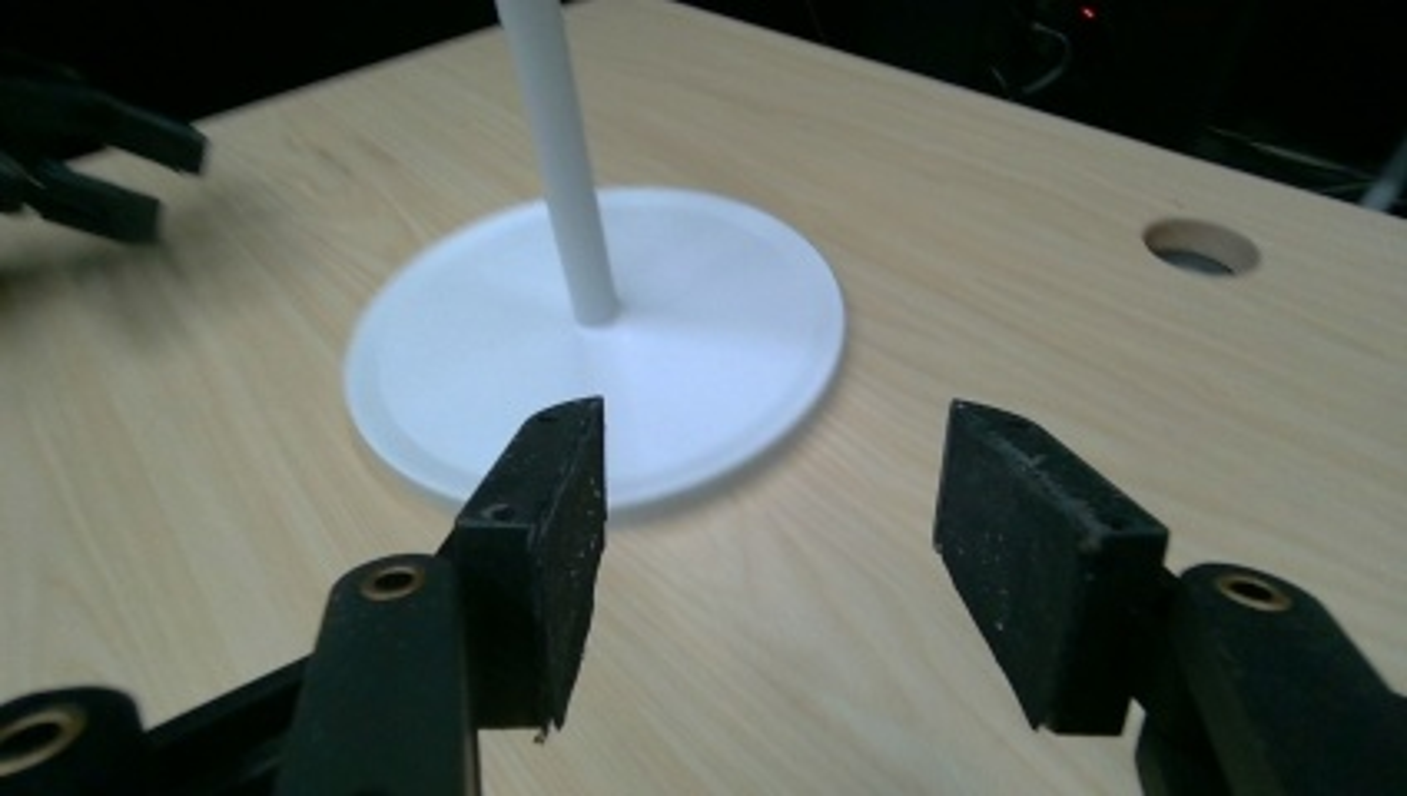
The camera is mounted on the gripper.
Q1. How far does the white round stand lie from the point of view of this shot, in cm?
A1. 29.6 centimetres

